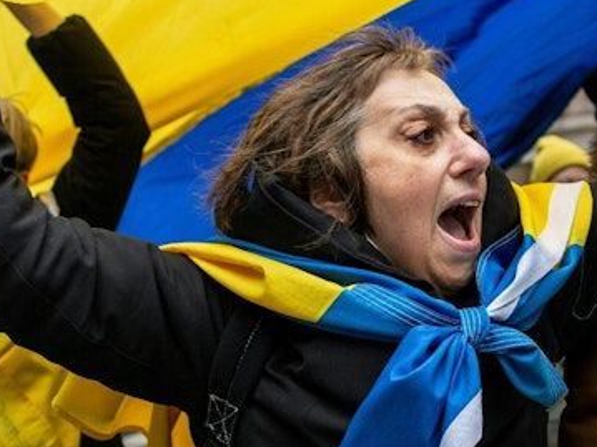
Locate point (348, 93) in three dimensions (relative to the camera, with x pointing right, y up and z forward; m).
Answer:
(0.08, 0.22, 1.91)

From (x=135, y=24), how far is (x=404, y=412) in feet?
5.92

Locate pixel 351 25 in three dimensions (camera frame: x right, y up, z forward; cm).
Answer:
(14, 54, 304)

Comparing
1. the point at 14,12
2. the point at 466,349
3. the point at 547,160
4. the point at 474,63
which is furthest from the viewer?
the point at 547,160

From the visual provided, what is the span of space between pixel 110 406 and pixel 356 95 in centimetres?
71

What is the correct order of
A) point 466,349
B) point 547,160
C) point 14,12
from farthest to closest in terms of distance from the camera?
1. point 547,160
2. point 14,12
3. point 466,349

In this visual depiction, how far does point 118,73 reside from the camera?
9.33 ft

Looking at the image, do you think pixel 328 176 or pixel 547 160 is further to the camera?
pixel 547 160

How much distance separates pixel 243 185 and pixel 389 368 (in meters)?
0.49

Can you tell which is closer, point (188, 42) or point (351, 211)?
point (351, 211)

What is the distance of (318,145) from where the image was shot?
1876 millimetres

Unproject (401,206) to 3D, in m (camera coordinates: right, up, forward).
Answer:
(0.17, 0.03, 1.83)

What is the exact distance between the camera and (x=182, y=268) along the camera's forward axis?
1.81m

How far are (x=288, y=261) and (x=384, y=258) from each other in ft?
0.55

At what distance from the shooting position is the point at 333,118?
1.90m

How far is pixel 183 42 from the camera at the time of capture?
312cm

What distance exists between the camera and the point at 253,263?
1721 millimetres

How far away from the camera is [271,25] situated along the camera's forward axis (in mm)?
3061

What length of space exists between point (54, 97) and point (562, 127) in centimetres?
1912

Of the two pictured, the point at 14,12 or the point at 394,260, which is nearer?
the point at 394,260

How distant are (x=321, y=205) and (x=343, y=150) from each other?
0.10 m

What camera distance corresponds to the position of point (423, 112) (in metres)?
1.85

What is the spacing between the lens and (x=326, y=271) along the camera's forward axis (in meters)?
1.71
